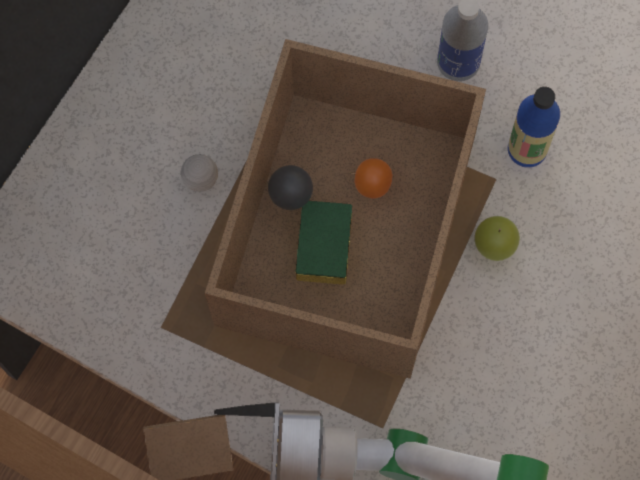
the sponge at <324, 242> camera depth - 7.2 ft
est. distance the ball at <290, 187> to the bottle at <462, 41> - 1.1 ft
the ball at <290, 187> camera distance - 7.0 ft
the bottle at <462, 41> z-depth - 7.2 ft
straight-line distance the sponge at <324, 242> to the spot at <349, 50> - 1.1 ft
foreground pick, the spot at <434, 455> vs the spot at <284, 210> - the spot at <434, 455>
line length the spot at <251, 185> to the spot at <284, 210> - 0.5 ft
distance camera to the spot at <349, 50> - 7.6 ft
